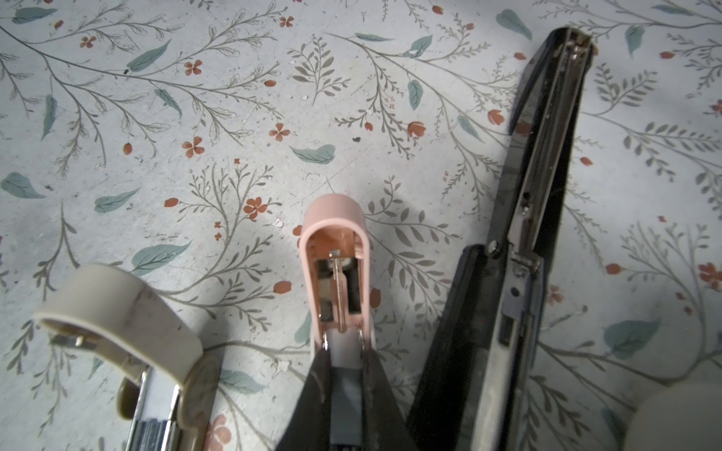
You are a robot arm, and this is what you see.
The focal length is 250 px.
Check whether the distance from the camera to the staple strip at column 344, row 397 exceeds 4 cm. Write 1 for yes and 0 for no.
1
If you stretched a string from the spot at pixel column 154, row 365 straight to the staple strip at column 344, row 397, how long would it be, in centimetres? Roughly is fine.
6
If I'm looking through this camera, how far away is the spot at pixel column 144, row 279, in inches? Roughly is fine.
5
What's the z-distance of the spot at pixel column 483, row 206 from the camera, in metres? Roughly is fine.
0.15
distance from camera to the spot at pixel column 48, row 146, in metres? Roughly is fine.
0.16
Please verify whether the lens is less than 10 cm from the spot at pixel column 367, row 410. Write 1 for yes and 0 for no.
1
